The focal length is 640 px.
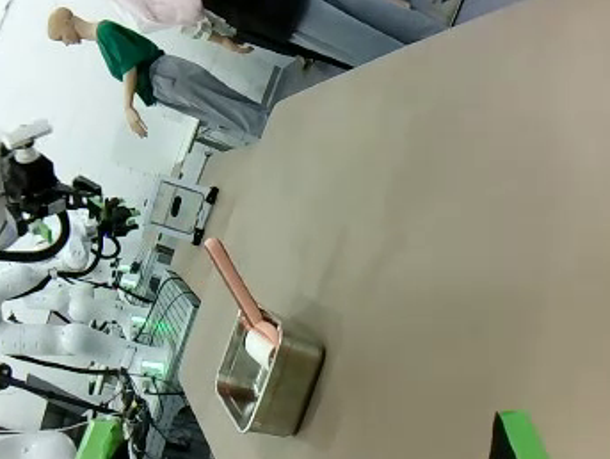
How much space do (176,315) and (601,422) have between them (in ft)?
7.216

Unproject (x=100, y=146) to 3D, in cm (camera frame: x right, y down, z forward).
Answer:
(-157.0, -64.4, 478.5)

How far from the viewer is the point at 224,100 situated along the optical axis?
10.042 ft

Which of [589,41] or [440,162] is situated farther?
[440,162]

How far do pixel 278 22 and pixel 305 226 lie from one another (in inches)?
58.84

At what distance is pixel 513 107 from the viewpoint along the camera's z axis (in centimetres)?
50.7

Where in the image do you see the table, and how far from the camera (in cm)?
[552,180], 42.9 cm

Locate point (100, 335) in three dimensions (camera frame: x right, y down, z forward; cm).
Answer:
(-70.3, 35.7, 212.4)

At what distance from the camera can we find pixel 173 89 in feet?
9.831

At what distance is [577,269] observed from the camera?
0.376m

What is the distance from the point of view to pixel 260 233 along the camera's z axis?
105.3 cm

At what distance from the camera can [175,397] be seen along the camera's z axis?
215.0cm

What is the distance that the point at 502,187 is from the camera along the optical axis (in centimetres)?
48.2

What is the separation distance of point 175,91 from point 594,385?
2.884 meters

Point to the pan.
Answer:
[269, 376]

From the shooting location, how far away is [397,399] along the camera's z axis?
0.510m

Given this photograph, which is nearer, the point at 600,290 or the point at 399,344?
the point at 600,290

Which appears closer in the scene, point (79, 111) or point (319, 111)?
point (319, 111)

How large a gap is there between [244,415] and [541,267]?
0.421 meters
